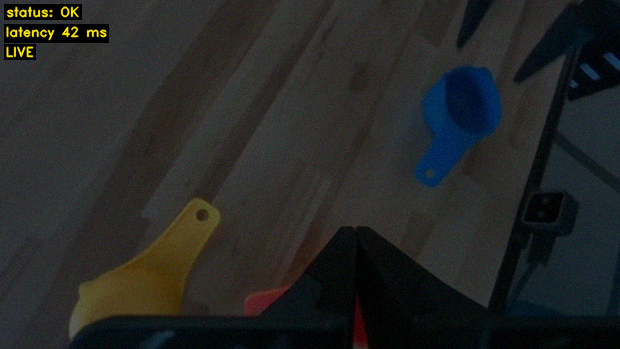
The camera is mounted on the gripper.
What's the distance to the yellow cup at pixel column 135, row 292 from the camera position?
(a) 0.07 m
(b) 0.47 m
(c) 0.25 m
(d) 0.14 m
c
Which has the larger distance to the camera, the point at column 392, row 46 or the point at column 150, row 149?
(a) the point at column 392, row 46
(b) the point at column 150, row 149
a
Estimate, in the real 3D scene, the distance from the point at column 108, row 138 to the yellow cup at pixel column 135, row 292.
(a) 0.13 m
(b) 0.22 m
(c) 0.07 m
a
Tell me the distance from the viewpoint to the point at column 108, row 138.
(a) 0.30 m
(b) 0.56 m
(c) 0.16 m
a
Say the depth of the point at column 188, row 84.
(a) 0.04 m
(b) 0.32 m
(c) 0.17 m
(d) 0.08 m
b
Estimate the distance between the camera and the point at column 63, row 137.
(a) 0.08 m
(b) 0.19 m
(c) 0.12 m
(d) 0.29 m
d
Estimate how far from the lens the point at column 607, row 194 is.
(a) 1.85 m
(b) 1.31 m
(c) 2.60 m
a
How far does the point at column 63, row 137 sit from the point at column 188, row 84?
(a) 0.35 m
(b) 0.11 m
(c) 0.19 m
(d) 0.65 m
b
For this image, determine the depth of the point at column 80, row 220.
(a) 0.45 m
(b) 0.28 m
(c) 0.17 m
b
